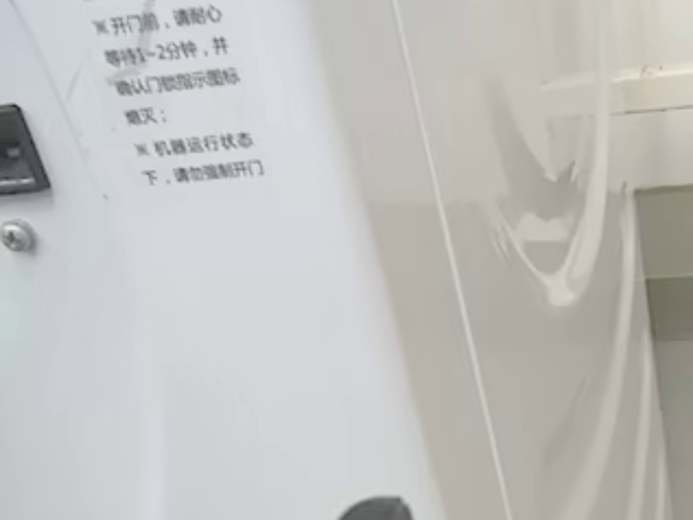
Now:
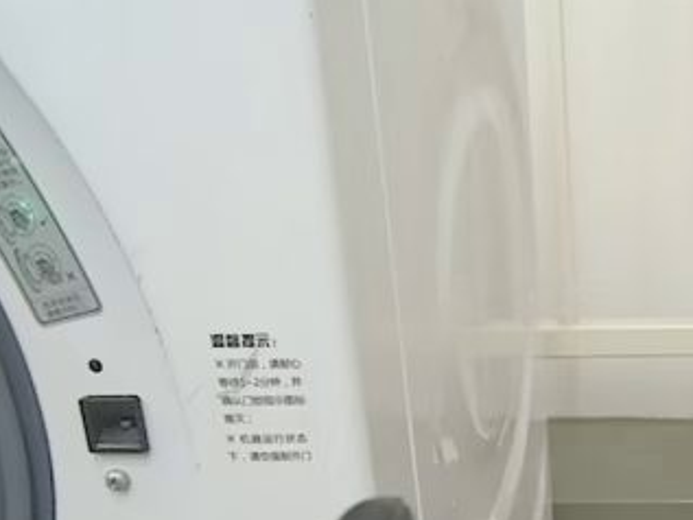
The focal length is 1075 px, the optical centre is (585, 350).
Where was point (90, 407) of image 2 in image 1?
out of view
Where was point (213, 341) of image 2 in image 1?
out of view
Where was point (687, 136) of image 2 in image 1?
out of view
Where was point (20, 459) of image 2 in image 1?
out of view
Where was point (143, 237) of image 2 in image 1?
out of view
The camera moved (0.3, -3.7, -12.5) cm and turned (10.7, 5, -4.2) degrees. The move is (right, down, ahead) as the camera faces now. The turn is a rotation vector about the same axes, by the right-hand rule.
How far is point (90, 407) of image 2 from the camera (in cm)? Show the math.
Same point in image 1: out of view, so can't triangulate
Estimated depth ≈ 37.1 cm
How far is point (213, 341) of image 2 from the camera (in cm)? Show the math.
Same point in image 1: out of view, so can't triangulate
Estimated depth ≈ 34.2 cm
